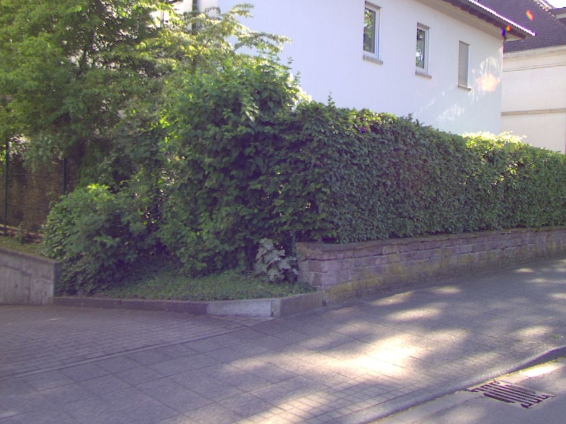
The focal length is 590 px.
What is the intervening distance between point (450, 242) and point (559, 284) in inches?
66.4

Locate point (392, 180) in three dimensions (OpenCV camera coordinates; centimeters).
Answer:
(140, -39, 775)

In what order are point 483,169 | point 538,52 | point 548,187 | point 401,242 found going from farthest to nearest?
point 538,52 → point 548,187 → point 483,169 → point 401,242

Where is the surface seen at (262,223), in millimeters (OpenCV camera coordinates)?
(-270, 132, 7616)

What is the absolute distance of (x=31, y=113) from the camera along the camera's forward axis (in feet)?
35.6

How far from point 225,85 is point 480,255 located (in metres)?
5.17

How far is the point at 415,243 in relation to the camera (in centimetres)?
846

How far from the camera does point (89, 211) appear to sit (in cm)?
775

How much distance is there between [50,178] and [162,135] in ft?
13.4

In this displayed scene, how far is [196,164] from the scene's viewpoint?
26.3 feet

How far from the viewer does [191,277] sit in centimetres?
770

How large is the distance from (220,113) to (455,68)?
14.0 metres

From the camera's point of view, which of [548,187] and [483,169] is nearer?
[483,169]

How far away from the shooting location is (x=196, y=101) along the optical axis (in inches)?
285

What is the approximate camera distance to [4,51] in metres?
9.54

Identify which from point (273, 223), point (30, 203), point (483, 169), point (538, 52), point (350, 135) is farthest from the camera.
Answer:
point (538, 52)

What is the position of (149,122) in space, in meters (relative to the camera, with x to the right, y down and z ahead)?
(-2.18, -1.40, 9.52)

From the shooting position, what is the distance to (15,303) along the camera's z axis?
971 centimetres

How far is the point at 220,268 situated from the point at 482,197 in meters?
4.55

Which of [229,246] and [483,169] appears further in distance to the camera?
[483,169]

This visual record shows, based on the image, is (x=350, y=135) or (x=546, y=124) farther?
(x=546, y=124)

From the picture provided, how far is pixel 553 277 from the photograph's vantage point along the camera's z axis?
9680mm

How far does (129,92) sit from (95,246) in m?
2.88
